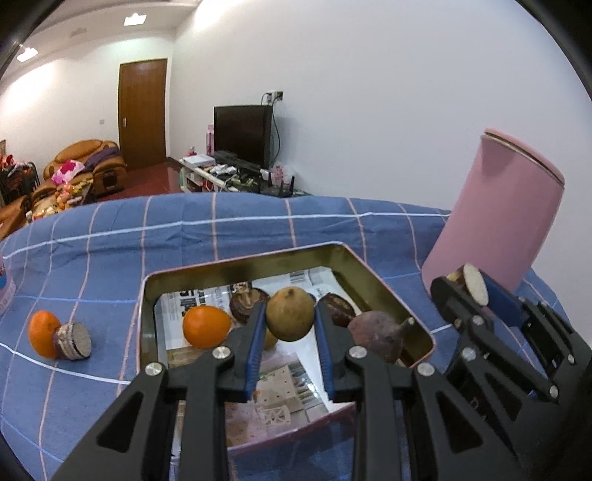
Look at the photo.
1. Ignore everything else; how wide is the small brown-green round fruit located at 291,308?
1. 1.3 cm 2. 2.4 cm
2
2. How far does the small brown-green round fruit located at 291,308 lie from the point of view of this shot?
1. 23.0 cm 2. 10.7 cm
2
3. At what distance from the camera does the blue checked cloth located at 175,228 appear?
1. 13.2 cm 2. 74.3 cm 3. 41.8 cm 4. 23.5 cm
4
